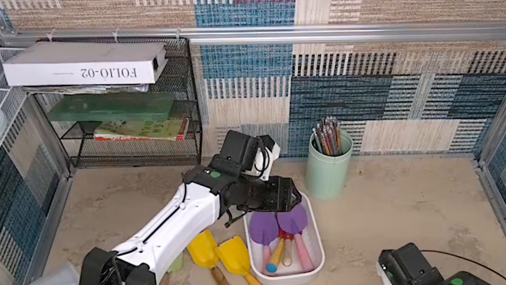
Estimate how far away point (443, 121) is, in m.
1.188
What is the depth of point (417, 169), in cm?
121.5
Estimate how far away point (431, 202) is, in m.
1.134
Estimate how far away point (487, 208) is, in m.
1.129
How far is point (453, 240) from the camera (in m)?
1.062
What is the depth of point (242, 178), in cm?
77.4
